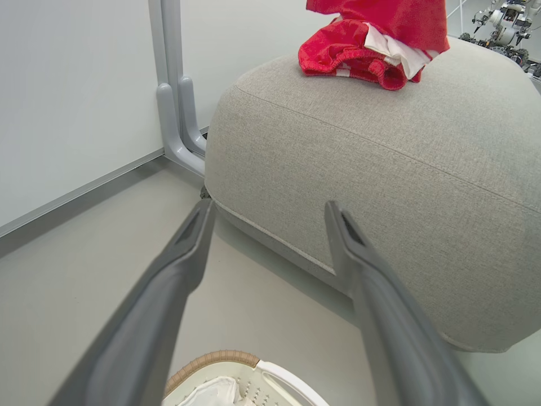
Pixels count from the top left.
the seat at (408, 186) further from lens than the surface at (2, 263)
nope
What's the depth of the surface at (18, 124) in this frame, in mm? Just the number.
403
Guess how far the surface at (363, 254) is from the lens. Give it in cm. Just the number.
7.9
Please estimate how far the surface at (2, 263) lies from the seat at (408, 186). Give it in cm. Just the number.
68.6
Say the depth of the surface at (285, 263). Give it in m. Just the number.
0.582
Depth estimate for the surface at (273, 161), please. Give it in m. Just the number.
0.397
